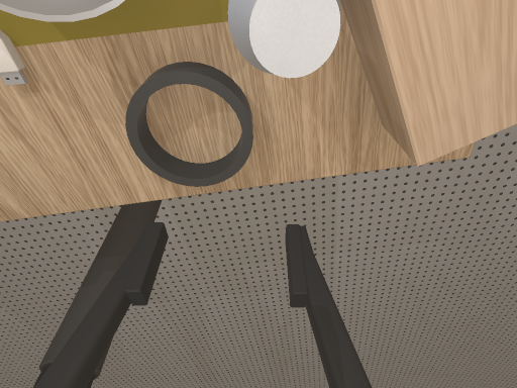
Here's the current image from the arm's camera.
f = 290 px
The bottle at (285, 33) lies to the gripper's right.
To line up with the plug at (10, 63), the gripper must shift left.
The block at (438, 69) sits 13.9 centimeters from the gripper's fingertips.
The remaining forward travel before the fingers are even with the spot at (430, 23) is 5.2 centimeters.
With respect to the fingers, the spot at (36, 158) is located on the left.
